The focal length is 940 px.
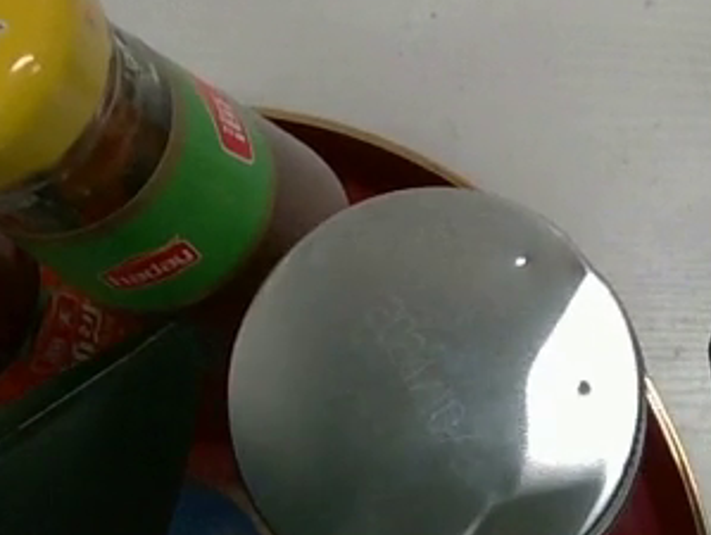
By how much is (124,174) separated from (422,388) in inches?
1.92

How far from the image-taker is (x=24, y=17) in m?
0.107

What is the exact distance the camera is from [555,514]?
12.0 centimetres

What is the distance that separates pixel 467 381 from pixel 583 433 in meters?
0.017

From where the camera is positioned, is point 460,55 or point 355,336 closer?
point 355,336

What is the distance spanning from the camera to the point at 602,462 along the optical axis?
4.74 inches

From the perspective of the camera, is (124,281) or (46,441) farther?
(124,281)

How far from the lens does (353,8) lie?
316 millimetres

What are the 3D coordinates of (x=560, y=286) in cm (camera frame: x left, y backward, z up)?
(-2.8, -12.6, -0.3)

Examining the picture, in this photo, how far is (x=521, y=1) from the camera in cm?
30.3

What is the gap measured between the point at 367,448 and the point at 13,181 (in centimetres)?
5.5

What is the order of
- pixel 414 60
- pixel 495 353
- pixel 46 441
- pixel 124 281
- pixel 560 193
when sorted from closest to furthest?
pixel 46 441 → pixel 495 353 → pixel 124 281 → pixel 560 193 → pixel 414 60

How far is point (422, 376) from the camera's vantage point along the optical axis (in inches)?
5.03

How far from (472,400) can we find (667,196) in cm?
17.6

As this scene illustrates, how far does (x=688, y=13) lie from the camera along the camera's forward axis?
0.949 ft

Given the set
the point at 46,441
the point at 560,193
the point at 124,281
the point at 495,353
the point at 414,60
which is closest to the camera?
the point at 46,441

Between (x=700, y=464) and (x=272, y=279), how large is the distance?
0.567 ft

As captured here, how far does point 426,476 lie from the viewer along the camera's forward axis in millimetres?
125

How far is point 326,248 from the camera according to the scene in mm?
135

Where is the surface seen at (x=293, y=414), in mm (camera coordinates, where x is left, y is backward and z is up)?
(8, -131, -20)

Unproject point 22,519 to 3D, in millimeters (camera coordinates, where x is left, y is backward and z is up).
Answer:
(33, -101, -25)

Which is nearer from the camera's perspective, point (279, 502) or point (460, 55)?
point (279, 502)

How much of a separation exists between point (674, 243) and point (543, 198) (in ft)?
0.139
